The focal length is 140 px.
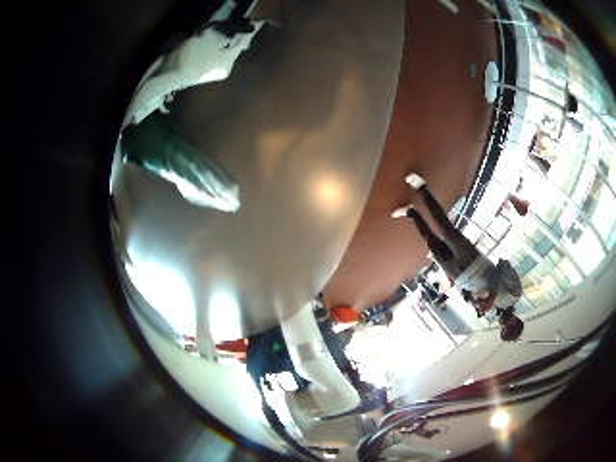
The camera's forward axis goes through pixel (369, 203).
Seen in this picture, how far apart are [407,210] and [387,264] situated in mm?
1298

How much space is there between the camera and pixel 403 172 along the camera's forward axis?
128.7 centimetres

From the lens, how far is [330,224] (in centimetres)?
11.3

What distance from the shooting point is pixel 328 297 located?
2026 millimetres

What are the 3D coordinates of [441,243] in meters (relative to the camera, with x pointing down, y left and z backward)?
(0.367, -0.657, -1.215)

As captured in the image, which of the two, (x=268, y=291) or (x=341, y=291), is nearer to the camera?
(x=268, y=291)

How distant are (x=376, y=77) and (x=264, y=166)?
79 millimetres

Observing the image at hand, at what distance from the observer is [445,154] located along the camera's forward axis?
58.51 inches

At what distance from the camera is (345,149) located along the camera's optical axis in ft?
0.274

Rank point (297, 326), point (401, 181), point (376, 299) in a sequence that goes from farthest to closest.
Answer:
point (376, 299) → point (401, 181) → point (297, 326)

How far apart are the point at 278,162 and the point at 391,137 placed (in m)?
1.074

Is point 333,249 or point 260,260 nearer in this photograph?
point 260,260

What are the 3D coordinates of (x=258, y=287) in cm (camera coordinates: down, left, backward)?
(8.8, 11.7, -11.3)

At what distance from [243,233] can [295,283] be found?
0.094m

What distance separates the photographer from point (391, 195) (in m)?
1.387

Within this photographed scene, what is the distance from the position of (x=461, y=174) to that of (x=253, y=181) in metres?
2.458

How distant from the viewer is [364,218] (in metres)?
1.378

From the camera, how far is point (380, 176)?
1172 millimetres

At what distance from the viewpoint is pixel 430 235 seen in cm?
130.1

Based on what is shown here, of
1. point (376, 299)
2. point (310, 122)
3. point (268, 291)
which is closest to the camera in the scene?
point (310, 122)

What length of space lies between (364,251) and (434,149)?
4.580ft

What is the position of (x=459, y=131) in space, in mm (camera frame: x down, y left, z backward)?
(-824, -1021, -1385)

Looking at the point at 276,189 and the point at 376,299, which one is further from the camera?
the point at 376,299
